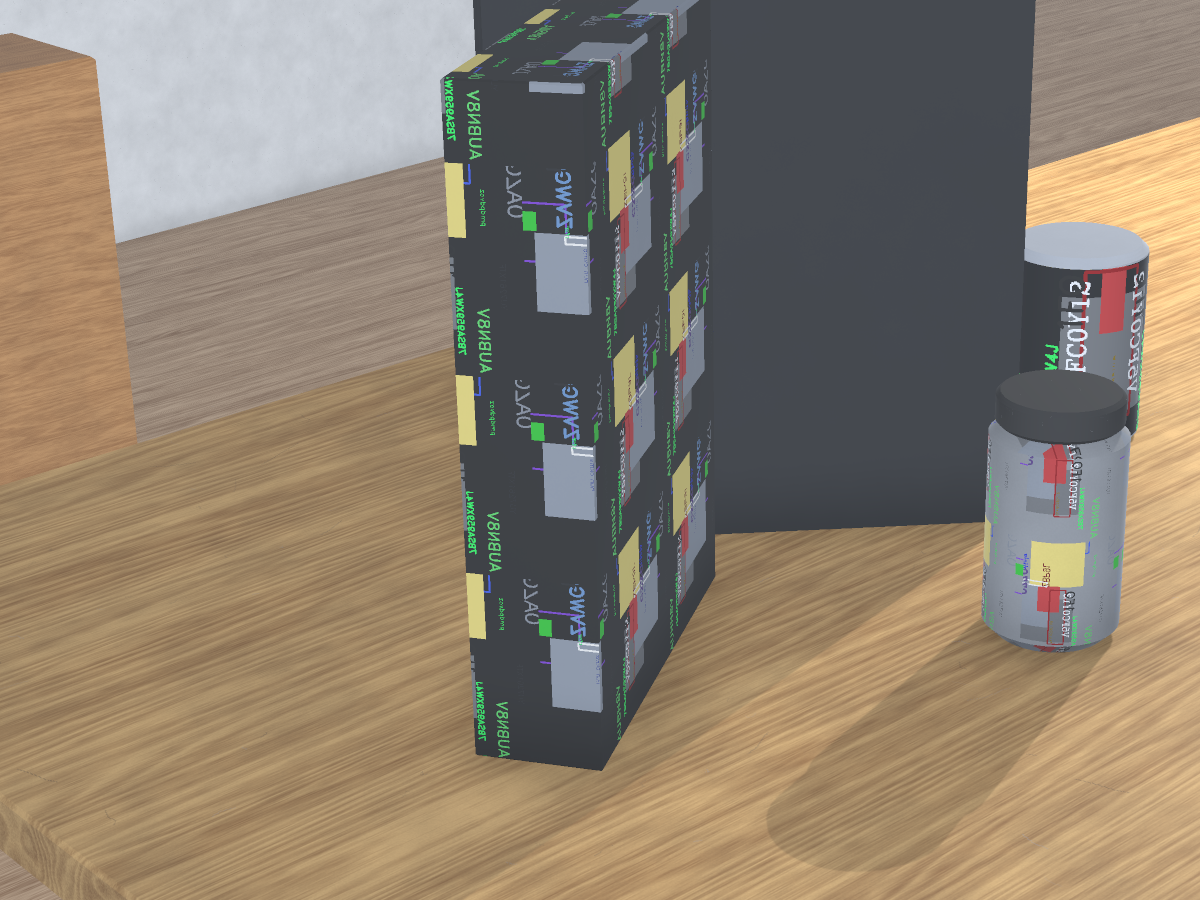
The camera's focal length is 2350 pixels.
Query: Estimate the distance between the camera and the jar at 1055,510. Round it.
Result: around 102 cm
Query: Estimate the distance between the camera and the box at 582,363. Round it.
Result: around 90 cm
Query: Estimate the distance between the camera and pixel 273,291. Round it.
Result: around 380 cm
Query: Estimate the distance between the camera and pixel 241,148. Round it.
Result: around 420 cm
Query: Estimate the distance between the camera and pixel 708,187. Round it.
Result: around 106 cm
